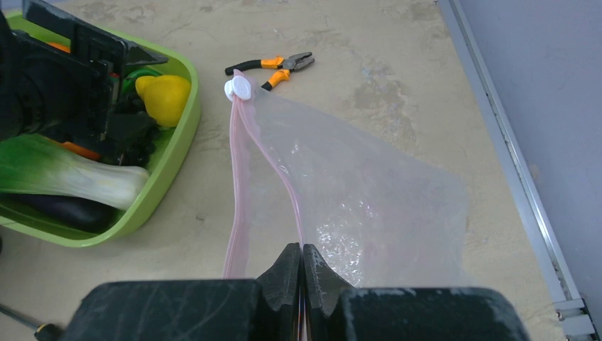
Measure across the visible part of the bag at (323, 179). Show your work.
Physical span ≈ 32.0 cm
Edge pixels: (233, 174), (463, 188)
Span in pixels = sqrt((463 - 233)^2 + (188 - 174)^2) = 230 px
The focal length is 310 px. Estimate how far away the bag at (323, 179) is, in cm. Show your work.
Distance = focal length * physical span / span in pixels = 310 * 32.0 / 230 = 43.1 cm
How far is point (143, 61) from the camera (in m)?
0.314
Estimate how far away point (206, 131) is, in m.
0.468
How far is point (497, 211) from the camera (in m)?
0.414
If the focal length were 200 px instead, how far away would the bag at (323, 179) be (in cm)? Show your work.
Distance = focal length * physical span / span in pixels = 200 * 32.0 / 230 = 27.8 cm
